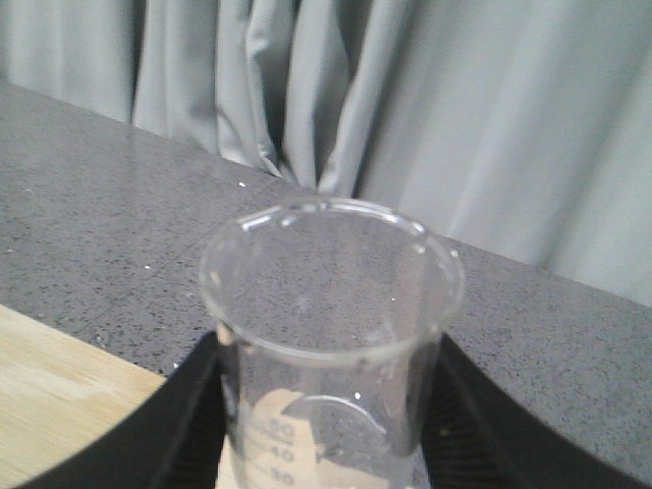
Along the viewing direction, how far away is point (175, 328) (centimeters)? ~32.4 cm
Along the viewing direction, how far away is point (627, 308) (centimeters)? ~48.4 cm
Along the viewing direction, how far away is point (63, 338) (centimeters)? ~27.2 cm
